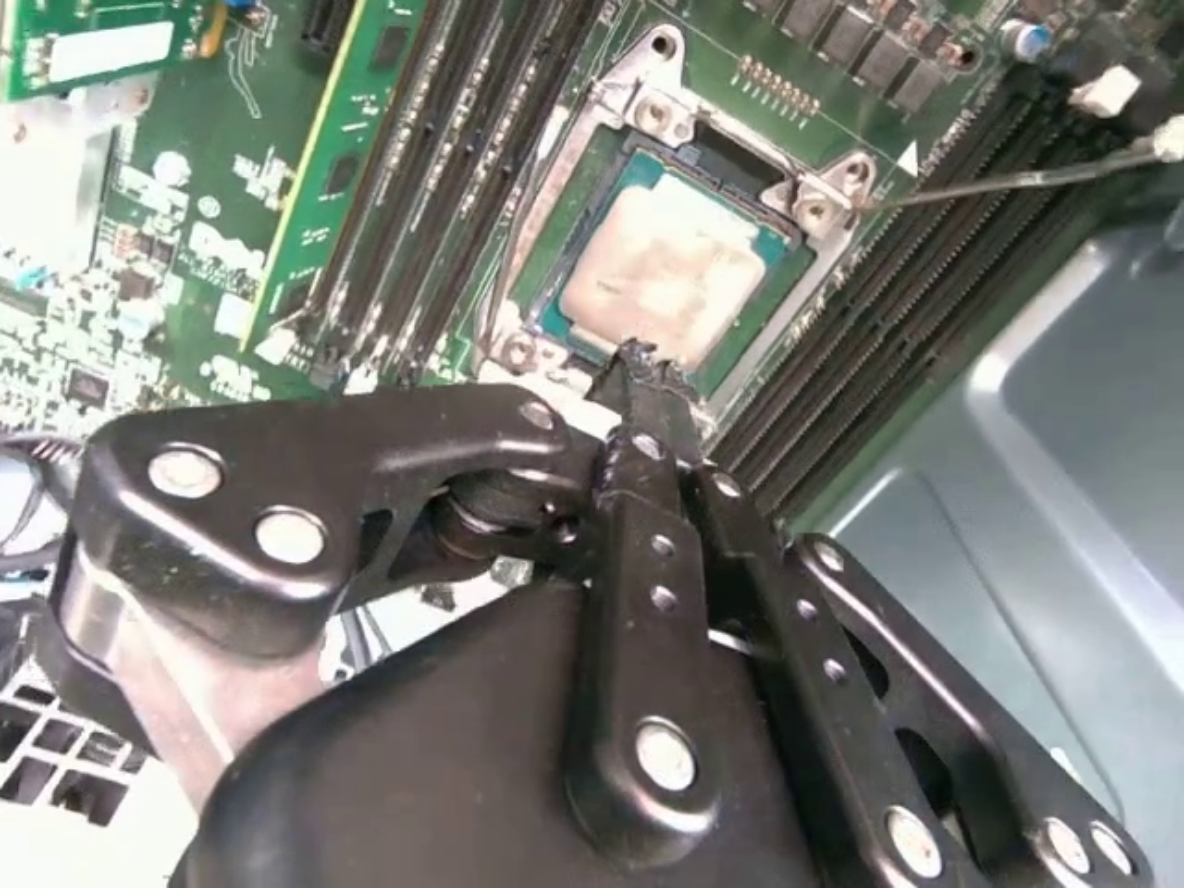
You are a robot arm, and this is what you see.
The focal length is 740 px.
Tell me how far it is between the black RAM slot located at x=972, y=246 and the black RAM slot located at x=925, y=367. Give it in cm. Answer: 3.4 cm.
